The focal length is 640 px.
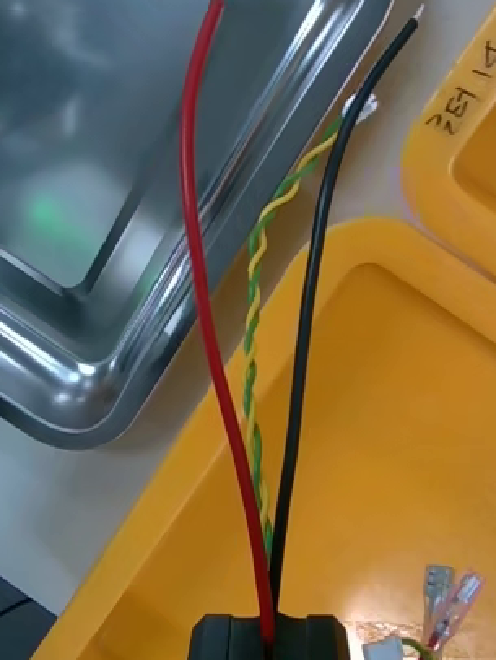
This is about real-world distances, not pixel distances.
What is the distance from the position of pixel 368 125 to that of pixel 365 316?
0.078m

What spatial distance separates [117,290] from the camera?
0.295m

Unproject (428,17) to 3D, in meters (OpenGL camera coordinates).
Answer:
(0.068, 0.118, -0.237)

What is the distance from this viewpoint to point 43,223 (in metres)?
0.295

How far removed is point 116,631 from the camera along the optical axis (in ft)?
1.150

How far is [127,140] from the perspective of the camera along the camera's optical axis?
0.275m

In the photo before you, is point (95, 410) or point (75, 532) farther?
point (75, 532)

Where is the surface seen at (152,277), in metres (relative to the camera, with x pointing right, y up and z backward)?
(-0.043, 0.024, -0.290)

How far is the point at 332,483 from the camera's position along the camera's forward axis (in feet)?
0.978

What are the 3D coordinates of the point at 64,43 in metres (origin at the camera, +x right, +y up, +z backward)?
(-0.077, 0.120, -0.269)

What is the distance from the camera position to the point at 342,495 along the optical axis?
0.299 metres

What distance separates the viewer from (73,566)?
0.351 meters

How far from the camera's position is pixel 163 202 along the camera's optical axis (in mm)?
279

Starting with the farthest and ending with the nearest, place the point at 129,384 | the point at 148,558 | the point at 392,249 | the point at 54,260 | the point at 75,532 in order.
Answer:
1. the point at 75,532
2. the point at 54,260
3. the point at 129,384
4. the point at 148,558
5. the point at 392,249

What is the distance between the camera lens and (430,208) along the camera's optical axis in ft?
0.632

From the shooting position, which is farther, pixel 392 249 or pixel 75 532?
pixel 75 532

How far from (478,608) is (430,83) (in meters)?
0.237

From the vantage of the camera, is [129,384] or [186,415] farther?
[186,415]

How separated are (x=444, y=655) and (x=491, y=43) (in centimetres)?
27.7

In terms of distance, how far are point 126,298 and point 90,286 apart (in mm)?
18

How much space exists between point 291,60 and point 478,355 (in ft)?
0.466

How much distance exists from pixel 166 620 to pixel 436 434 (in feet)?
0.581

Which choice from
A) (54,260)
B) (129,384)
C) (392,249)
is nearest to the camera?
(392,249)
